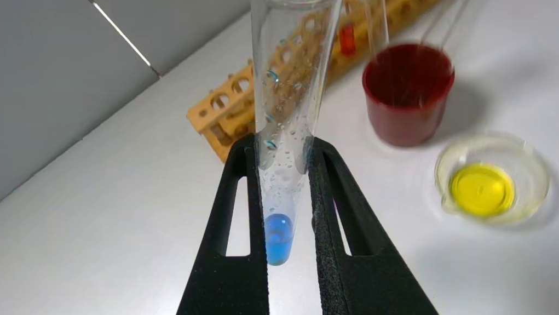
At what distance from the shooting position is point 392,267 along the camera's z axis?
7.9 centimetres

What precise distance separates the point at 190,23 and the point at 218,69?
86 millimetres

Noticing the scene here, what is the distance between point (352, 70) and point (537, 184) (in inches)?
9.31

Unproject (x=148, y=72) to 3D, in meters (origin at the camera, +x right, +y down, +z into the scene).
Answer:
(-0.216, -0.141, 0.567)

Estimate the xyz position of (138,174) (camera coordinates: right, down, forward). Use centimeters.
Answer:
(-20.6, 2.5, 50.3)

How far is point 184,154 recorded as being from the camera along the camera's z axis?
1.617ft

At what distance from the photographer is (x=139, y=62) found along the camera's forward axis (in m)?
0.55

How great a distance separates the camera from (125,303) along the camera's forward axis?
1.383 feet

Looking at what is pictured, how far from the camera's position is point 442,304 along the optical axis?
0.33 meters

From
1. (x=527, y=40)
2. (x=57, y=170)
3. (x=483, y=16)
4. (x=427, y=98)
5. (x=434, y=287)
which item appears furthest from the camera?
(x=57, y=170)

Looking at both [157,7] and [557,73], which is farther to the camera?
[157,7]

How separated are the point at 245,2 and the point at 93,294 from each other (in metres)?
0.49

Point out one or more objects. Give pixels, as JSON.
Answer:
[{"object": "tube", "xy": [290, 75]}]

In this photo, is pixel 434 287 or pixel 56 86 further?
pixel 56 86

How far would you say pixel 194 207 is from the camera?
1.483 ft

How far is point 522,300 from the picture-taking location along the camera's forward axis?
0.32 m

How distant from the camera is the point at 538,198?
347 mm

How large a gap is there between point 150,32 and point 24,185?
34.0cm
